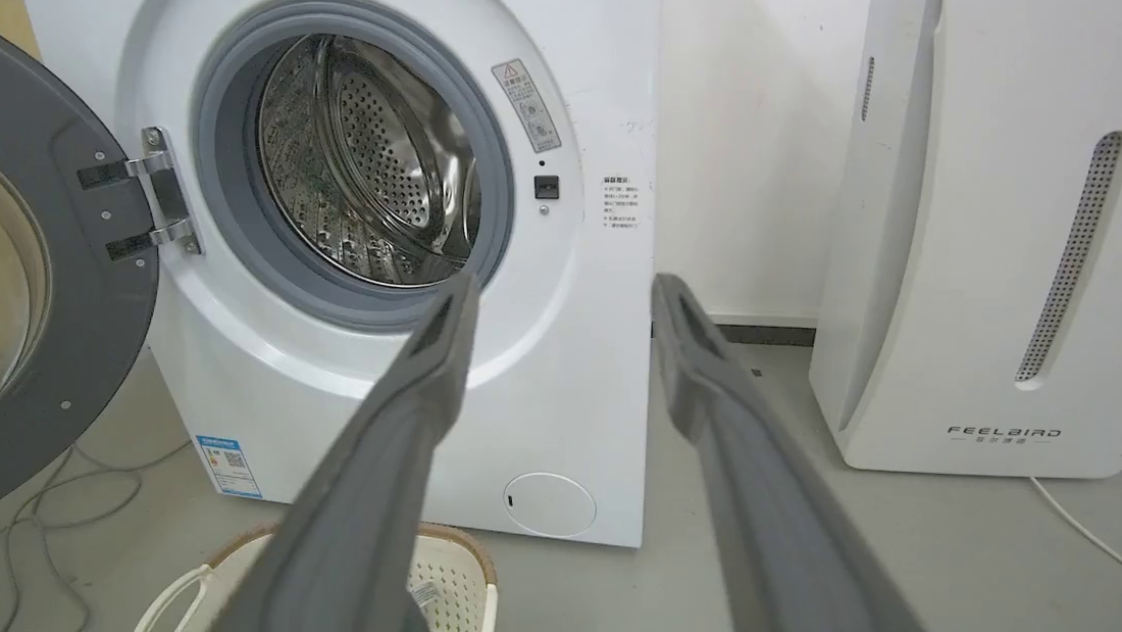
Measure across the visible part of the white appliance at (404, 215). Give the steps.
Real size ≈ 55.2 cm
Edges: (24, 205), (651, 222)
Apparent size = √((651 − 24)² + (222 − 205)²) = 627 px
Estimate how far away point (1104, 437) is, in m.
0.613
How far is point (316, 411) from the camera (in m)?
0.605
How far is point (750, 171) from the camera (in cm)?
88.5
